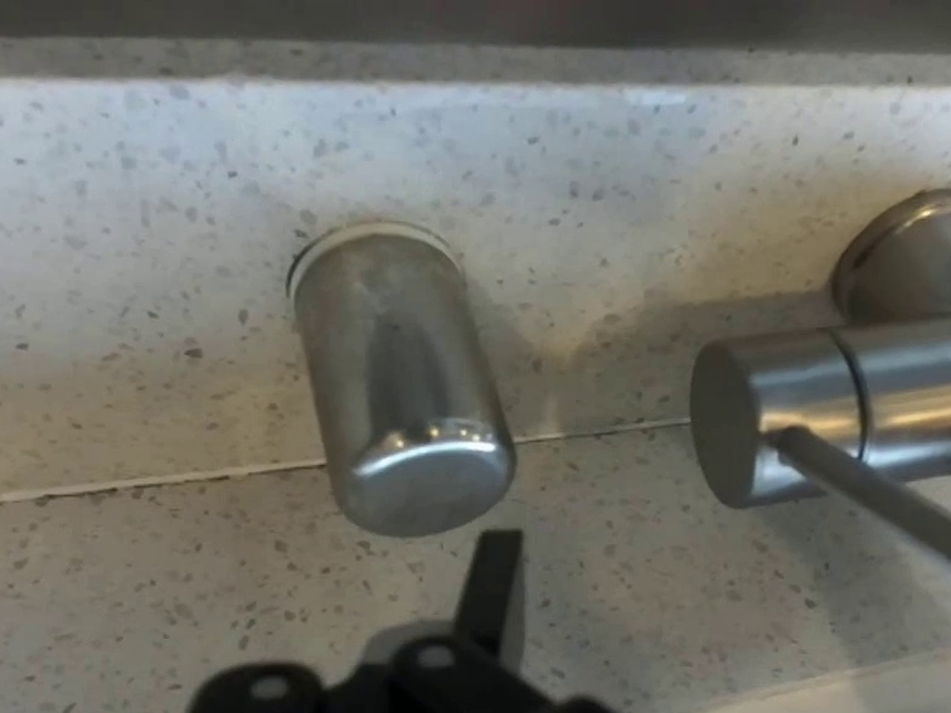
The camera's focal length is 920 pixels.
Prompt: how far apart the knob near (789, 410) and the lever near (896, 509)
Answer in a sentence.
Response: The straight-line distance between the knob and the lever is 4.8 centimeters.

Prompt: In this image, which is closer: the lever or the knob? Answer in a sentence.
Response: The nearer to the camera, of the lever and the knob, is the lever.

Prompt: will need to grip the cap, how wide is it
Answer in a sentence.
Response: The width of the cap is 4.1 centimeters.

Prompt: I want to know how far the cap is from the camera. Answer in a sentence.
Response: The scene depth at the cap is 20.6 centimeters.

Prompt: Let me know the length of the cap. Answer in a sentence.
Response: Tip to tip, the cap measures about 7.8 centimeters.

